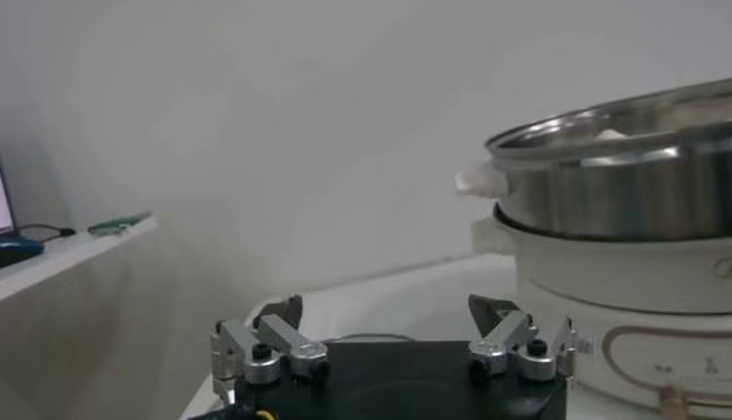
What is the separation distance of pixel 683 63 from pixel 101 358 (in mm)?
1155

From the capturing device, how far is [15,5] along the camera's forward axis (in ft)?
2.17

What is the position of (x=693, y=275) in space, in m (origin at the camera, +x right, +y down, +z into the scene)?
(0.217, 0.043, 0.273)

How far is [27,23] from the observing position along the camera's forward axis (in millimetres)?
666

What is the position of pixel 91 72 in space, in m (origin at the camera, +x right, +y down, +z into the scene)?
(-0.458, -0.229, 0.682)

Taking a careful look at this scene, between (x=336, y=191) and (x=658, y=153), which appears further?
(x=336, y=191)

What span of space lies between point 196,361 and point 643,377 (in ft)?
2.45

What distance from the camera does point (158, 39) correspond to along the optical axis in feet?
2.19

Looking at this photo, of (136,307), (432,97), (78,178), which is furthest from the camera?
(136,307)

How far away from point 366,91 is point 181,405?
70.5cm

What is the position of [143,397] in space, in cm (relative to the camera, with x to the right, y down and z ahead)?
(-44.5, 37.5, 82.3)

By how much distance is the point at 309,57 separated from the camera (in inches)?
26.20

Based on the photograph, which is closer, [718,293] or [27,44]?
[718,293]

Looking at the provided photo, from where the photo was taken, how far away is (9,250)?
1.557 ft

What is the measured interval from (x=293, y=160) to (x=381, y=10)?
279 mm

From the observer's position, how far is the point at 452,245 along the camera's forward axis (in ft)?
2.39

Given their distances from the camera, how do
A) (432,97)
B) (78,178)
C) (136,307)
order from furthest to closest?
1. (136,307)
2. (78,178)
3. (432,97)

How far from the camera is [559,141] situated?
48.5 cm

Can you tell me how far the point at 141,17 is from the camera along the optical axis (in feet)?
2.16

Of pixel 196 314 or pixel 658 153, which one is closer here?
pixel 658 153

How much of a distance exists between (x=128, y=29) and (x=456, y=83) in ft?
1.77

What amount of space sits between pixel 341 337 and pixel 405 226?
0.782 feet

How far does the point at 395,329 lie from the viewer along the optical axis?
54.9cm
